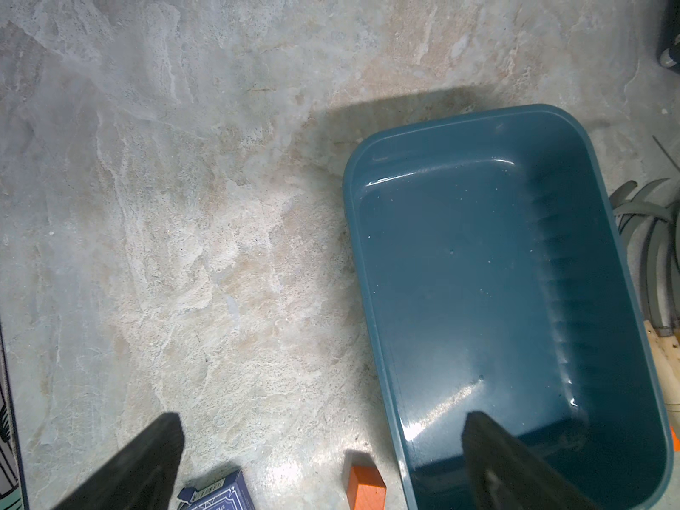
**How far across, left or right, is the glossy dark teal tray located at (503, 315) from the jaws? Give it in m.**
0.20m right, roughly.

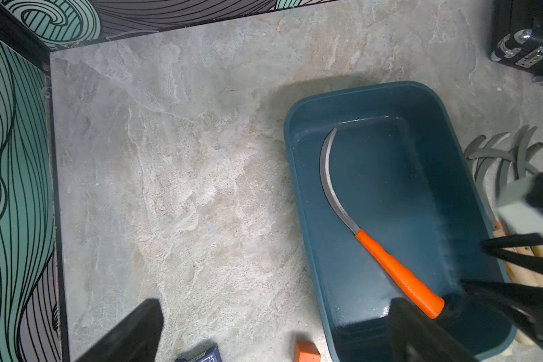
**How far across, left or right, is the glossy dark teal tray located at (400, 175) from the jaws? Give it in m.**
0.21m right, roughly.

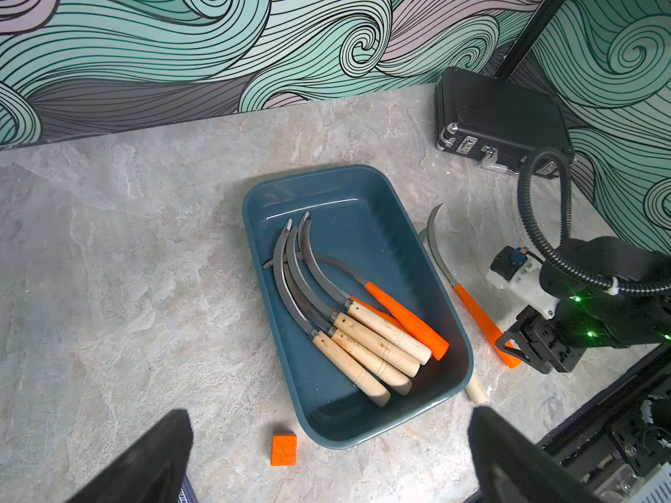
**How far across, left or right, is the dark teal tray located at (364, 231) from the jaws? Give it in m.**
0.06m right, roughly.

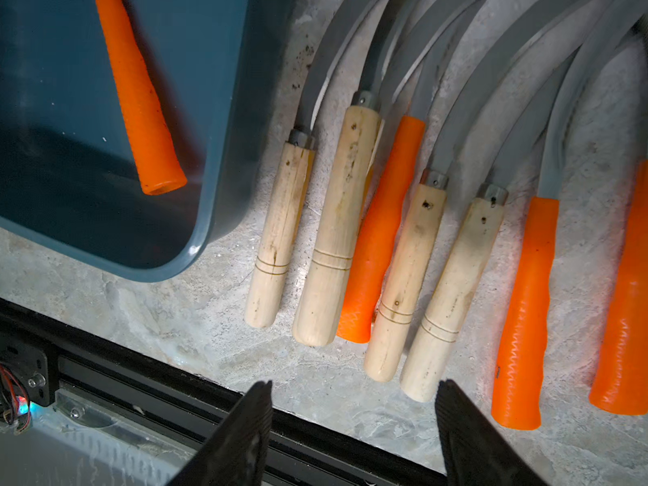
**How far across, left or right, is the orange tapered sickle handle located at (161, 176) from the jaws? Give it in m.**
0.13m left, roughly.

